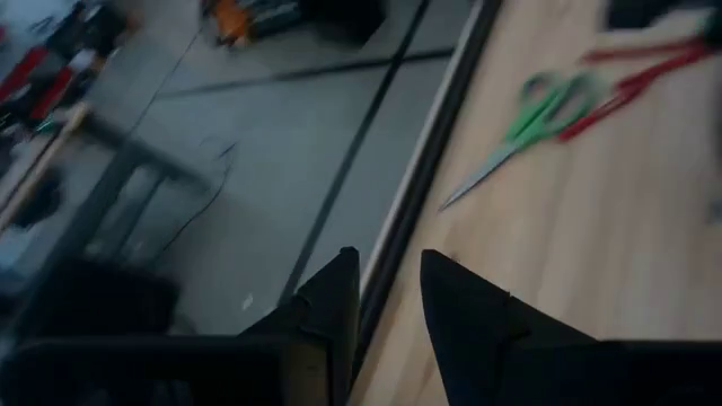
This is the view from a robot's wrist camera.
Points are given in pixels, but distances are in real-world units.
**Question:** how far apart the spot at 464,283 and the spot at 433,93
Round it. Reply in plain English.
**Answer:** Straight-line distance, the spot at 464,283 to the spot at 433,93: 176 centimetres.

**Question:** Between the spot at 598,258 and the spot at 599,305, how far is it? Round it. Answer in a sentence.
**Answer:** The distance of the spot at 599,305 from the spot at 598,258 is about 4 centimetres.

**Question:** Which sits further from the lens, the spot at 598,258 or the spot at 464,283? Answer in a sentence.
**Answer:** Out of the spot at 464,283 and the spot at 598,258, the one further from the camera is the spot at 598,258.

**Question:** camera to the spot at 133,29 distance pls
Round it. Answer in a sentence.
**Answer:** The camera sees the spot at 133,29 at a depth of 453 centimetres.

